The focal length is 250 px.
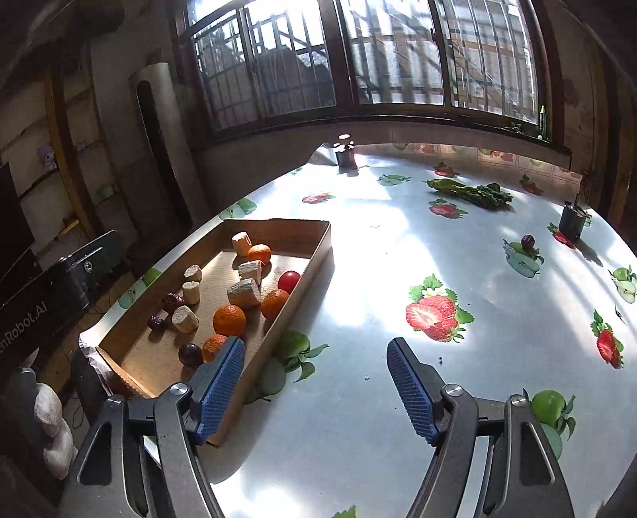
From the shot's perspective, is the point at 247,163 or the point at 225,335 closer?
the point at 225,335

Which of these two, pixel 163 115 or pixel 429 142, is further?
pixel 163 115

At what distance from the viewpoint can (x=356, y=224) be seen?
0.38 meters

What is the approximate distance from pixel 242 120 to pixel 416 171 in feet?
5.53

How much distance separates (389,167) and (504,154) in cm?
35.1

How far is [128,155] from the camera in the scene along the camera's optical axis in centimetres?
127.1

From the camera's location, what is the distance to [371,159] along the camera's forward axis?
0.67 meters

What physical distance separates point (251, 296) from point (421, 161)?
0.62m

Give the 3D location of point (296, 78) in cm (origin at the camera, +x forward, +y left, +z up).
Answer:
(126.6, 12.5, 134.3)

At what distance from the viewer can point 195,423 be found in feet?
0.20

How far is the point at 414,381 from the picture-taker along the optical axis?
0.257ft

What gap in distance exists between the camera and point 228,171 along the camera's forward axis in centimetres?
172.3

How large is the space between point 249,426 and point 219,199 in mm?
2090

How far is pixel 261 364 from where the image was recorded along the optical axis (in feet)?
0.65

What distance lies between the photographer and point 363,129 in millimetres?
1155

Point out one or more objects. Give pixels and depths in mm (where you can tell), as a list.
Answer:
- shallow cardboard tray (314, 255)
- red tomato (288, 281)
- small dark box (572, 221)
- table (378, 259): 304 mm
- dark jar (345, 153): 642 mm
- dark plum (190, 354): 205 mm

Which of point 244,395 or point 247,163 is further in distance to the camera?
point 247,163

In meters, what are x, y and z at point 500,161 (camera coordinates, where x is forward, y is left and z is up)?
(0.472, -0.511, 0.312)
